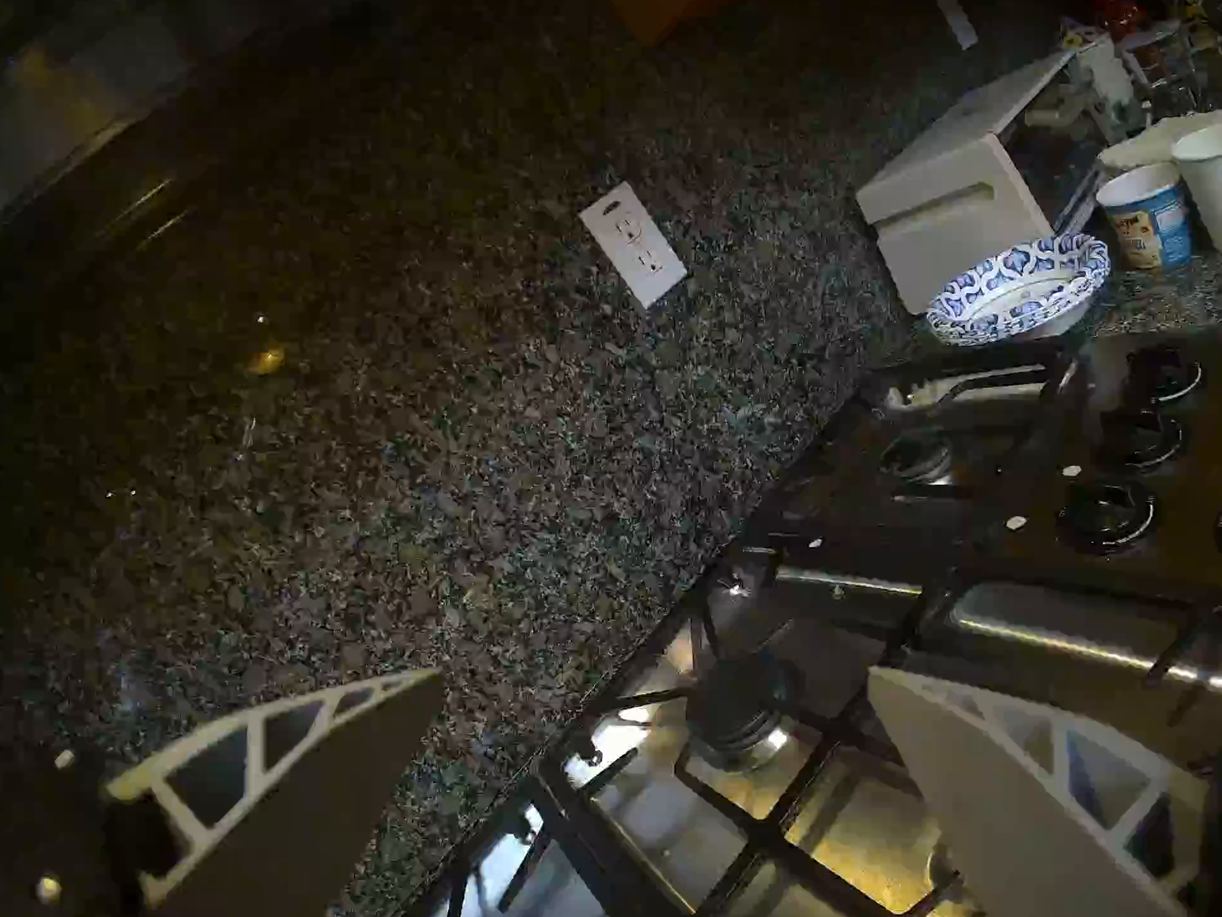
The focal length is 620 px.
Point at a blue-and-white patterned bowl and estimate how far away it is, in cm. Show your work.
Location: (1015, 281)
Endpoints: (928, 324), (1108, 255)
Apparent span = √((1108 − 928)² + (324 − 255)²) = 193 px
Actual span ≈ 17.9 cm
Distance from the camera = focal length × actual span / apparent span = 620 × 17.9 / 193 = 57.5 cm
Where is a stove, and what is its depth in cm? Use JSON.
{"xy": [1156, 536], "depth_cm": 34.2}
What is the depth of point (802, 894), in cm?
33.6
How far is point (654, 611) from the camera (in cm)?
64.7
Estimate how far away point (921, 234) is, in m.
0.726
